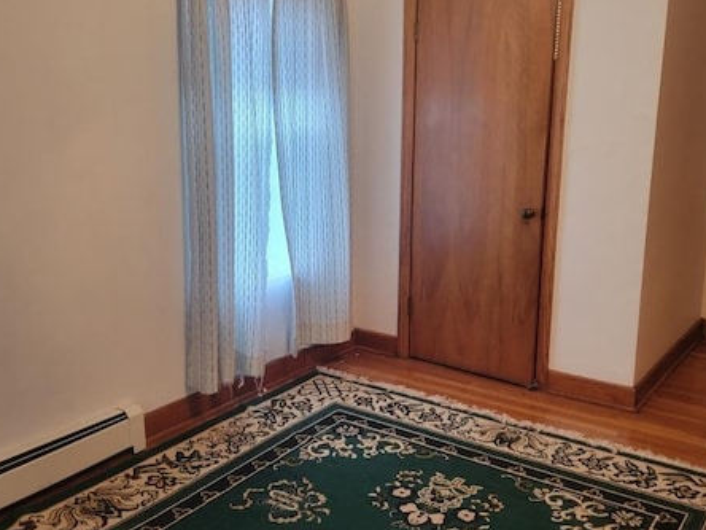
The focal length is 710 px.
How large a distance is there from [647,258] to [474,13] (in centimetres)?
147

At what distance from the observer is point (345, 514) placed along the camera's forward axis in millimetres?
2483

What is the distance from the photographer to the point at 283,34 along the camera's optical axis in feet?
10.8

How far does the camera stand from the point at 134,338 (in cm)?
293

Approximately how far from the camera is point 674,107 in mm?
3346

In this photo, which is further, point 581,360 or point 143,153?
point 581,360

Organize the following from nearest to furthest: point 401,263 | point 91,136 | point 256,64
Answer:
1. point 91,136
2. point 256,64
3. point 401,263

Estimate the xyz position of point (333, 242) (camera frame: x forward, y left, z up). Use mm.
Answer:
(3762, 103, 118)

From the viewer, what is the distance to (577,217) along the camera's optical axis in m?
3.40

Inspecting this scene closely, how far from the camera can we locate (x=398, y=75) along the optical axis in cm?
382

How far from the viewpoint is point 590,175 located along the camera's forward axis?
3330 mm

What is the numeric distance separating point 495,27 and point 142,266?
6.64ft

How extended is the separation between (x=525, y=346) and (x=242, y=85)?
1.91 m

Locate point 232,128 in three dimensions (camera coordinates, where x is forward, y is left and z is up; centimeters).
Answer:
(308, 52, 59)

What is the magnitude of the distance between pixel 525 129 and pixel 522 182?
0.85ft

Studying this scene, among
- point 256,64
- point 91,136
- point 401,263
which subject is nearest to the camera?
point 91,136

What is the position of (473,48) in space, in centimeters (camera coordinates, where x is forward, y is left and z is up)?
(355, -61, 109)

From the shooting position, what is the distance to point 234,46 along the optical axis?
306cm

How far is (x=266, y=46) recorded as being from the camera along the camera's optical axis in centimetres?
320

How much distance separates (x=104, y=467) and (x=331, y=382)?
124 centimetres

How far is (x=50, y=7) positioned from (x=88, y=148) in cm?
49

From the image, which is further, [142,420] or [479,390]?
[479,390]

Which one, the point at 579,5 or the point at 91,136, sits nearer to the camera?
the point at 91,136
